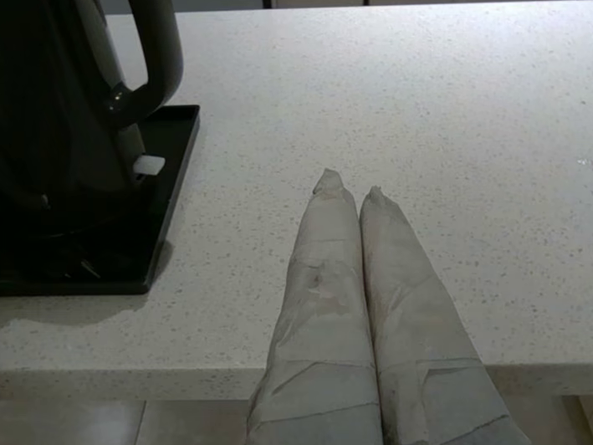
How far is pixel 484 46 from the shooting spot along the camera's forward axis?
2.102 feet

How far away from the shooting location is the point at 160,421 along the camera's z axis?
46.42 inches

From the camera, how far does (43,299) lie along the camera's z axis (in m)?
0.387

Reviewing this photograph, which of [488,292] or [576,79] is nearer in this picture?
[488,292]

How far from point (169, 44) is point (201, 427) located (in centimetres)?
100.3

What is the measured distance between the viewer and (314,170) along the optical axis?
0.480 m

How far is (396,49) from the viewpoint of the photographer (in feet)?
2.121

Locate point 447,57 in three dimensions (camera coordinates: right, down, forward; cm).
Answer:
(17.4, -18.9, 62.4)

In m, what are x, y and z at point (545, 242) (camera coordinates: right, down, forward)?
(0.187, 0.015, 0.399)

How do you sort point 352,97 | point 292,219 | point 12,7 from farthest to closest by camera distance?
point 352,97, point 292,219, point 12,7

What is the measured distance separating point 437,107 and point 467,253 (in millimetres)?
205

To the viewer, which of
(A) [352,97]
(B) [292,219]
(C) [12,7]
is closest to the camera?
(C) [12,7]

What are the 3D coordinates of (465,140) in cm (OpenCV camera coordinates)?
(15.7, -7.5, 49.9)

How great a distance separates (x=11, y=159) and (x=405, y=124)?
1.118 ft

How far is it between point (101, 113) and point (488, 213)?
0.298 m

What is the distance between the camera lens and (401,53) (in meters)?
0.638

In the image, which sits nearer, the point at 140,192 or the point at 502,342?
the point at 502,342

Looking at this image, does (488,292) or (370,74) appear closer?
(488,292)

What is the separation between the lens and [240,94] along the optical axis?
1.932 ft

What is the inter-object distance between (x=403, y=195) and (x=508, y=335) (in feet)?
0.495

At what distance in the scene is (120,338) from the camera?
1.169 ft

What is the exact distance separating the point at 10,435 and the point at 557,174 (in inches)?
48.01

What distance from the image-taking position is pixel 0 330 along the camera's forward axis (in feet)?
1.208
